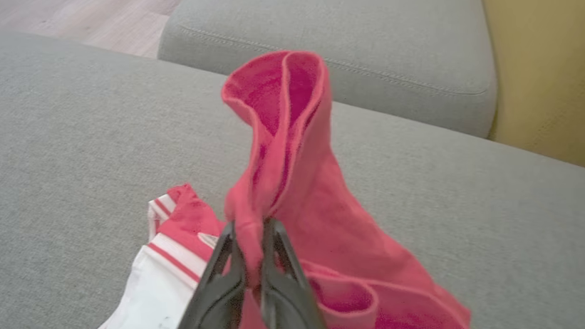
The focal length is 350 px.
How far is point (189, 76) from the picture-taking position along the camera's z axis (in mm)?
413

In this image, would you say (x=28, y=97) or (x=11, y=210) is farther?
(x=28, y=97)

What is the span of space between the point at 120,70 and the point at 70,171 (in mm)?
171

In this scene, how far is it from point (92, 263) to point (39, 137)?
0.513 ft

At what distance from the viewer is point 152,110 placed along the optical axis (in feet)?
1.17

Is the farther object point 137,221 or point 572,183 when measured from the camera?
point 572,183

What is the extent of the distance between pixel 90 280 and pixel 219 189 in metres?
0.12

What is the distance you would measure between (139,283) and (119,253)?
0.135 ft

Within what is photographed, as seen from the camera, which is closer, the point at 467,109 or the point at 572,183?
the point at 572,183

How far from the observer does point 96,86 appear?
14.85 inches

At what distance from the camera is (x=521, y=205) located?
33.4 centimetres

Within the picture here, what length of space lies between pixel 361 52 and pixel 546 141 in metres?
0.28

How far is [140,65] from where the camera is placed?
0.42 meters

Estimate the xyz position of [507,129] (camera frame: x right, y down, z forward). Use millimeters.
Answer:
(316, -52, 565)

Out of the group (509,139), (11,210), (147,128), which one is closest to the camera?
(11,210)

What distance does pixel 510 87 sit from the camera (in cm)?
57.6

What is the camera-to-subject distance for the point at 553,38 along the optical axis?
19.83 inches

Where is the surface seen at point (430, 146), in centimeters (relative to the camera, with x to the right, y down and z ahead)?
(13.5, -1.8, 37.2)

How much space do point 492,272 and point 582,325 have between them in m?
0.07

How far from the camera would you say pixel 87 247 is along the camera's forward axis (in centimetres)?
24.4

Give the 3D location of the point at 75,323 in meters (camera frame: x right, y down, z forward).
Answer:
(-0.140, 0.104, 0.211)

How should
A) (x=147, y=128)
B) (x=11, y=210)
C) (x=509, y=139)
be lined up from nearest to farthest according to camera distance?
(x=11, y=210), (x=147, y=128), (x=509, y=139)

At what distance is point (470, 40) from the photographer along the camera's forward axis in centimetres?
63.4
